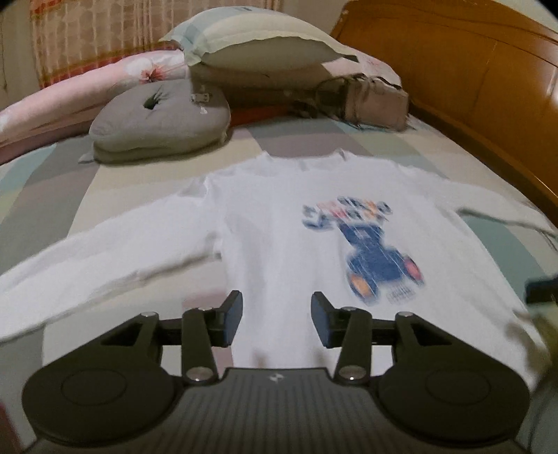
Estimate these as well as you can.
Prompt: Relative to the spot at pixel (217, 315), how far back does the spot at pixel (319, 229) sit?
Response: About 8.9 inches.

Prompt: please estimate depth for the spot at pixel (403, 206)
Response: About 15.3 inches.

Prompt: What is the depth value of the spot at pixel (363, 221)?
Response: About 13.9 inches.

